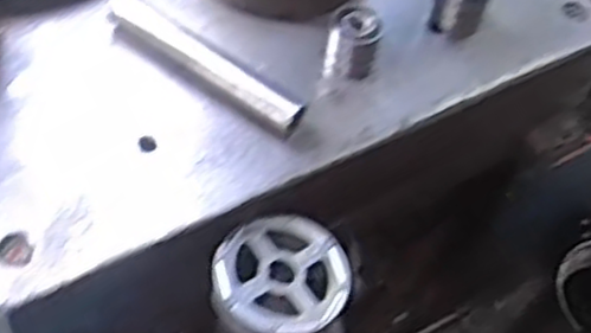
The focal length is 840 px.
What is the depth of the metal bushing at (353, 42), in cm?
55.0
